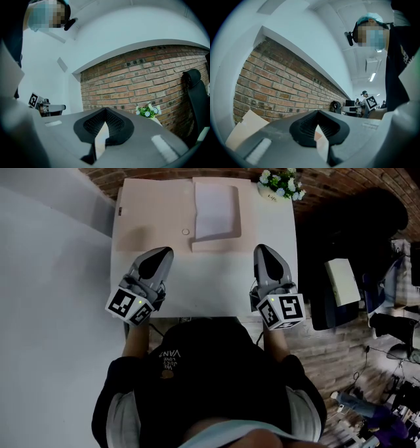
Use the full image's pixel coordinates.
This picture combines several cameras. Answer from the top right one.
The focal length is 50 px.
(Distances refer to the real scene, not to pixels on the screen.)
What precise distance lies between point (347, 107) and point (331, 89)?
2.662 ft

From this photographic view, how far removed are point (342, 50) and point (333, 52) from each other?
1.259 meters

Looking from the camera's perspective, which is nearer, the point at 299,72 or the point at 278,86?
the point at 278,86

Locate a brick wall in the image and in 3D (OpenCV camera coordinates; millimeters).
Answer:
(275, 85), at (-332, 4, 337)

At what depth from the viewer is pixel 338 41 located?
4.483ft

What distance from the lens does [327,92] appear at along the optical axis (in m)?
0.888

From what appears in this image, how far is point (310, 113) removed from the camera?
0.094 metres

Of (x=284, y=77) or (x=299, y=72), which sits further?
(x=299, y=72)

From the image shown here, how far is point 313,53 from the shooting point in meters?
0.469

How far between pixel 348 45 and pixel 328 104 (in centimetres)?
214.2

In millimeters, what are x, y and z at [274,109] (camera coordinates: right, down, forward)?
(-341, 197, 310)

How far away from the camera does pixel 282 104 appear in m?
0.366

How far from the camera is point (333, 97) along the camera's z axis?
3.457 feet

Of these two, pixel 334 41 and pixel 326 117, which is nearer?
pixel 326 117

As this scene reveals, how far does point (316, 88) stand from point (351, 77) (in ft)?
11.387

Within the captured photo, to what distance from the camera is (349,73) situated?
2.552 metres

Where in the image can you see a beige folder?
[244,129]

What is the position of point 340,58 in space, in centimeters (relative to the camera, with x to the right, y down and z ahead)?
(70.7, -78.6, 127.1)

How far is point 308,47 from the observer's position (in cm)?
42.1
